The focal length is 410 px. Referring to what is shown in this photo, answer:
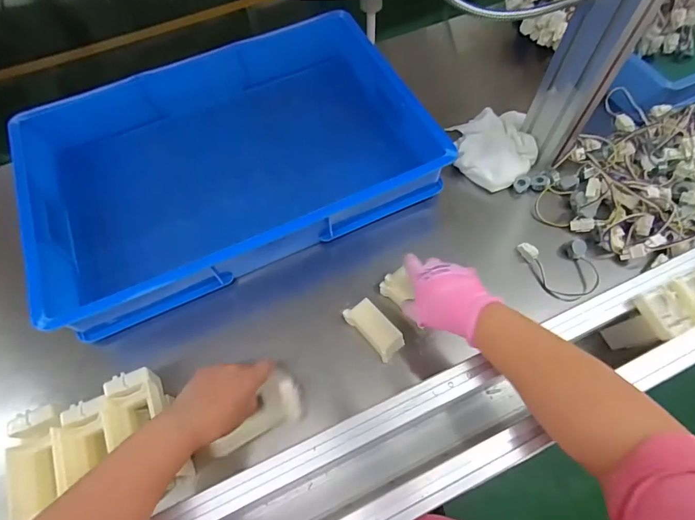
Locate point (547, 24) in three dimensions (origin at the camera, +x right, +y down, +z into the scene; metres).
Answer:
(0.369, -0.435, 0.742)

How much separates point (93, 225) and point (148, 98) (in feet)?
0.817

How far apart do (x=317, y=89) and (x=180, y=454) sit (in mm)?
654

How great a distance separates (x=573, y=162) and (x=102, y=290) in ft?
2.625

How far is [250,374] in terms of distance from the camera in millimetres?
444

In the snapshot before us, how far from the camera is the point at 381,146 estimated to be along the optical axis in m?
0.746

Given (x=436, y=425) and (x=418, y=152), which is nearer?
(x=436, y=425)

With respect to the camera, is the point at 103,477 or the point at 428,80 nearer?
the point at 103,477

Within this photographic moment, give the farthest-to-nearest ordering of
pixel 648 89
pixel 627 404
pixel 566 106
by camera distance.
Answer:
pixel 648 89 > pixel 566 106 > pixel 627 404

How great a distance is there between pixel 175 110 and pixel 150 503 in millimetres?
653

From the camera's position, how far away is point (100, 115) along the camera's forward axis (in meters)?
0.725

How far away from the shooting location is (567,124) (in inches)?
24.44

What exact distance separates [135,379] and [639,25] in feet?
2.417

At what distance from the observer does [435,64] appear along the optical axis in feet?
4.607

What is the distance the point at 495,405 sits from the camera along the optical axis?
1.689 ft

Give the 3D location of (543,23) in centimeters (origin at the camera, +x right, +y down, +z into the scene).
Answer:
(36.5, -44.1, 75.1)

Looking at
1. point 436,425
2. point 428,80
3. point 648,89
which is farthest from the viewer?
point 428,80

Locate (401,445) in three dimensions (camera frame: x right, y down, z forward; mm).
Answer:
(69, 237, 518)

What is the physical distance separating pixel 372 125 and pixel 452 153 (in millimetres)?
214

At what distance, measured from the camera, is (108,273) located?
64.0 centimetres

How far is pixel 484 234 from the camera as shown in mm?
746

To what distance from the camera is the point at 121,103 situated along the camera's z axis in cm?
72.8

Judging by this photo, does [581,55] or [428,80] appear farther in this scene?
[428,80]
